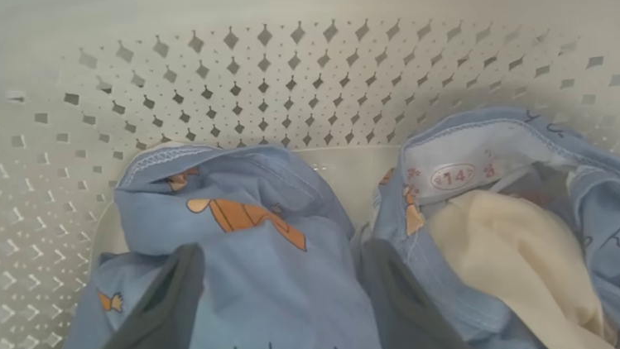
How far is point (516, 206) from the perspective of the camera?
6.34 inches

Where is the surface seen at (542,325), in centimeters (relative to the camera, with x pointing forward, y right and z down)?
(13.8, 7.8, 5.1)

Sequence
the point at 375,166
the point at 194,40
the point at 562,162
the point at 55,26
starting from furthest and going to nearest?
the point at 375,166 → the point at 562,162 → the point at 194,40 → the point at 55,26

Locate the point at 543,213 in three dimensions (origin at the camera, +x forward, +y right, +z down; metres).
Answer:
(0.160, 0.090, 0.015)

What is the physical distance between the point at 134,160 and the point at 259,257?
0.083 meters

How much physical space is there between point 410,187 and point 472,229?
3.1 cm

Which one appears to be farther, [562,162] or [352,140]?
[352,140]

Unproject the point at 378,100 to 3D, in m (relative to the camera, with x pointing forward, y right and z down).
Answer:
(0.190, 0.031, -0.034)

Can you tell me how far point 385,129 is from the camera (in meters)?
0.205

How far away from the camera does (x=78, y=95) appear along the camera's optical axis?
0.461 feet

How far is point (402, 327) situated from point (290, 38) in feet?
0.350

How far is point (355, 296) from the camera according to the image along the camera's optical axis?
160mm

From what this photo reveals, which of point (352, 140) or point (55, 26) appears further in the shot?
point (352, 140)

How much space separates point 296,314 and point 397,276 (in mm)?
56

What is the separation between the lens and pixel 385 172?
20.8 cm

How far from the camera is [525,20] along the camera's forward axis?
153 mm

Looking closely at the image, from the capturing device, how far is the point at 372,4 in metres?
0.141

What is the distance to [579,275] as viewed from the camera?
5.92 inches

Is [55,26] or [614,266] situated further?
[614,266]

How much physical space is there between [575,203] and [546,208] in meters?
0.010

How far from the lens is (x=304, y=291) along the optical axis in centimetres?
14.2

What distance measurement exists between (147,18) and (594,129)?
0.180 meters

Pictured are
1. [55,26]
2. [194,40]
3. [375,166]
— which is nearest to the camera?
[55,26]
